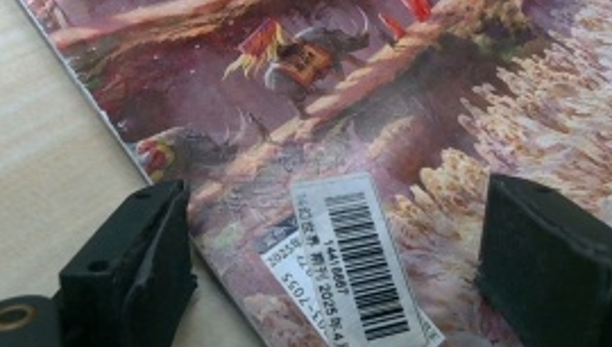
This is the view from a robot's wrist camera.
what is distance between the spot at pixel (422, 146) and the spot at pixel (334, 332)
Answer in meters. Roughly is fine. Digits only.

0.05

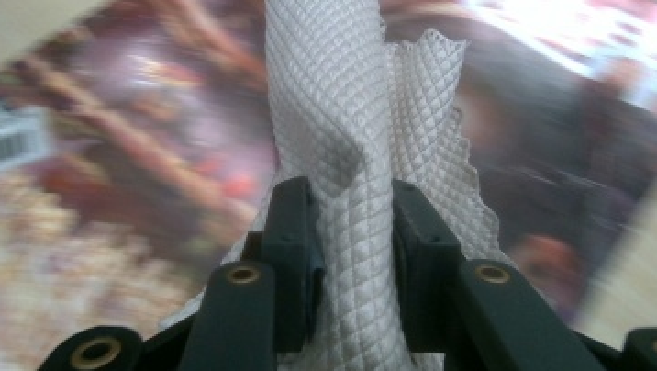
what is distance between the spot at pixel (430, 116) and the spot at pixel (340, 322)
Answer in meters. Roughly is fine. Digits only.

0.06

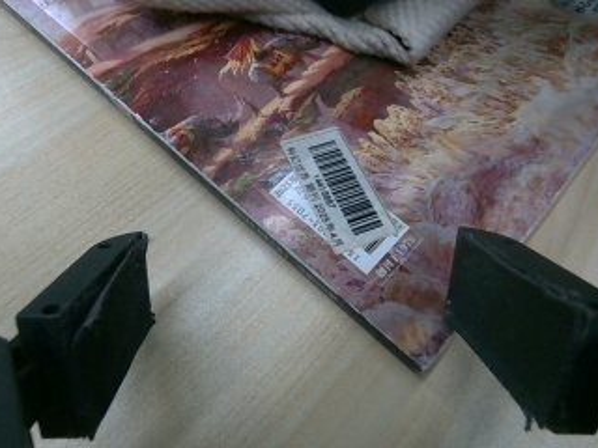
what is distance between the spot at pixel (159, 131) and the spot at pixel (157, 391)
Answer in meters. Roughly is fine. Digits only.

0.08

